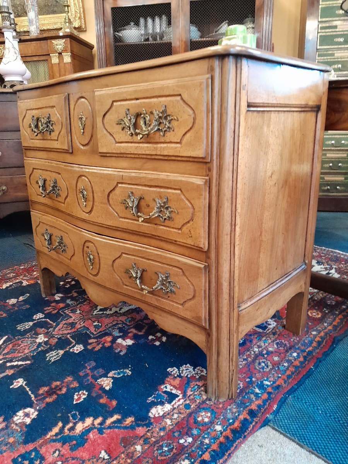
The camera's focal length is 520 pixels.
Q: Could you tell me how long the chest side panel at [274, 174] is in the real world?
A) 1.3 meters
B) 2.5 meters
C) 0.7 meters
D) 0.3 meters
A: C
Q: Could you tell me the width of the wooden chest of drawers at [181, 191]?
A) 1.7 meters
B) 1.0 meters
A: B
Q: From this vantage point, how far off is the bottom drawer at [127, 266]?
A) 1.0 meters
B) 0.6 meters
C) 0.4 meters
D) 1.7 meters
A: D
